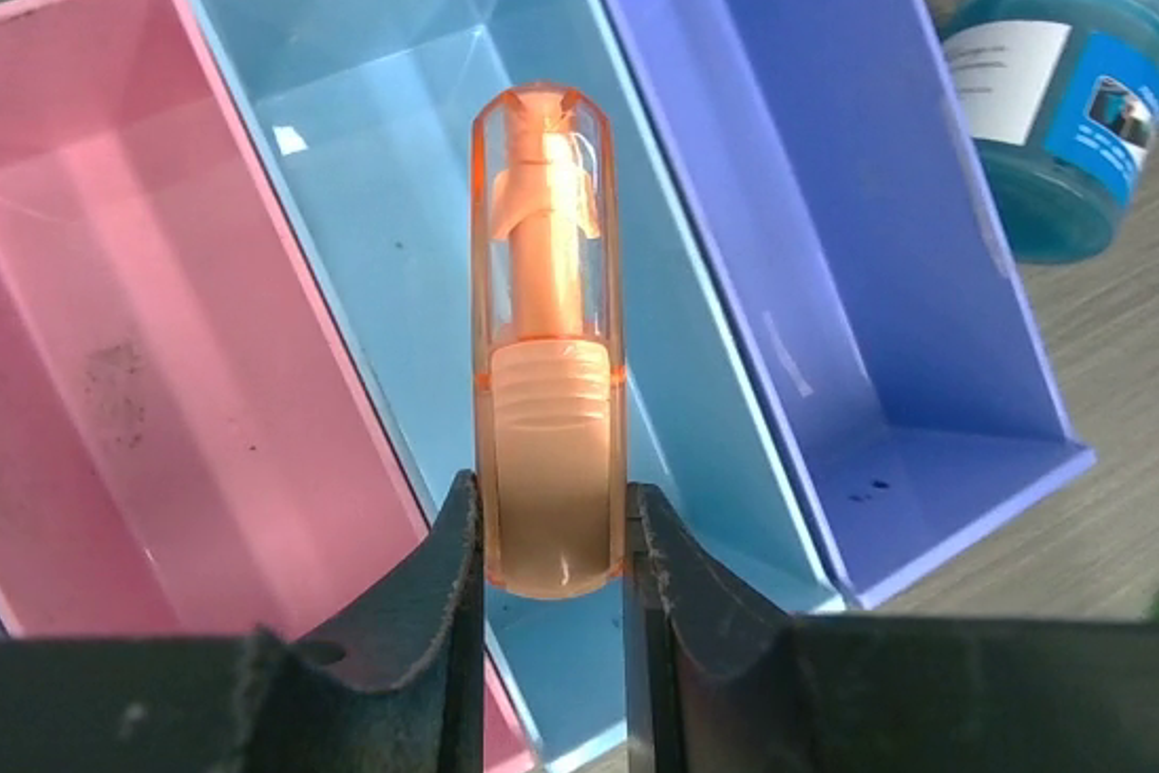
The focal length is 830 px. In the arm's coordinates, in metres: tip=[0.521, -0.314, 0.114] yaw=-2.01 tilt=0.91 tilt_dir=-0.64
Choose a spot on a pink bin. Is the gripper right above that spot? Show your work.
Pink bin: at (150, 453)
Where the gripper would land: (567, 496)
Error right in the picture ≈ -0.089 m
Error up in the picture ≈ 0.004 m
Picture right, in the arm's axes = (cos(yaw), sin(yaw)) = (cos(-2.01), sin(-2.01)) = (-0.425, -0.905)
Picture up, in the arm's axes = (-sin(yaw), cos(yaw)) = (0.905, -0.425)
Move = error right × picture right + error up × picture up = -0.089 × (-0.425, -0.905) + 0.004 × (0.905, -0.425) = (0.041, 0.079) m
Target = tip + move = (0.521, -0.314) + (0.041, 0.079) = (0.562, -0.235) m
Distance to move = √(0.041² + 0.079²) = 0.089 m
Lined up (within 0.02 m)? 0.089 ≥ 0.02, so no
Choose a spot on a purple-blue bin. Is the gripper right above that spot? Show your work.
Purple-blue bin: at (765, 5)
Where the gripper would land: (567, 496)
Error right in the picture ≈ 0.073 m
Error up in the picture ≈ 0.128 m
Picture right, in the arm's axes = (cos(yaw), sin(yaw)) = (cos(-2.01), sin(-2.01)) = (-0.425, -0.905)
Picture up, in the arm's axes = (-sin(yaw), cos(yaw)) = (0.905, -0.425)
Move = error right × picture right + error up × picture up = 0.073 × (-0.425, -0.905) + 0.128 × (0.905, -0.425) = (0.085, -0.120) m
Target = tip + move = (0.521, -0.314) + (0.085, -0.120) = (0.606, -0.434) m
Distance to move = √(0.085² + (-0.120)²) = 0.147 m
Lined up (within 0.02 m)? 0.147 ≥ 0.02, so no
